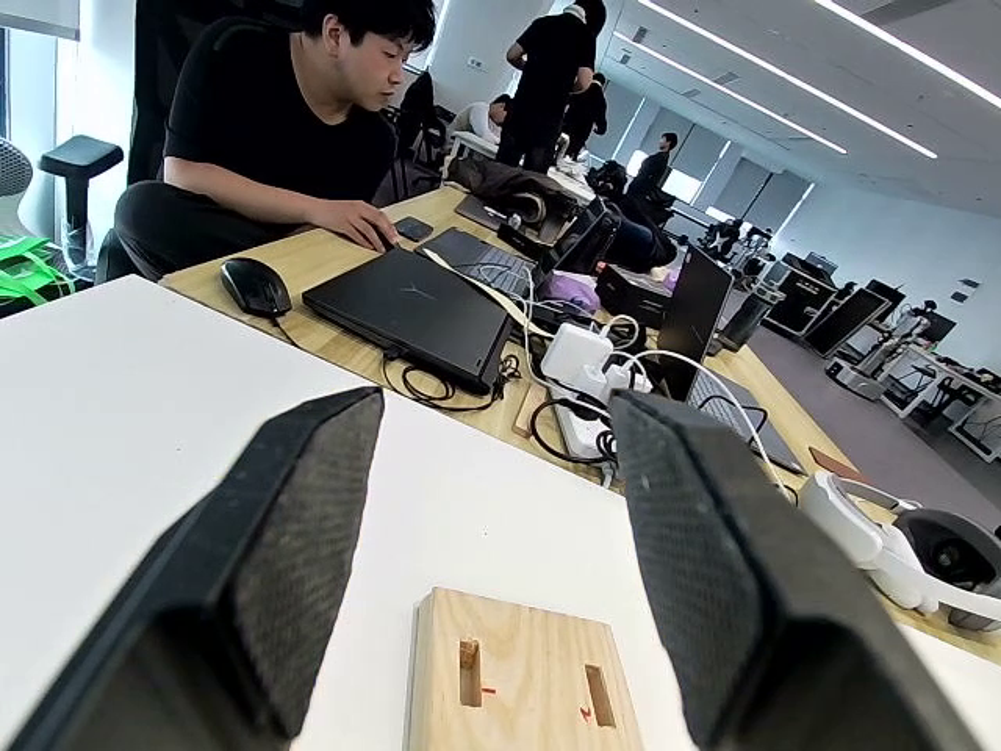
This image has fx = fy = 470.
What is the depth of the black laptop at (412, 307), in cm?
66.4
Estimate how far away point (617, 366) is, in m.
0.64
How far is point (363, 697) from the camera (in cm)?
26.4
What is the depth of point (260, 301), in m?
0.53
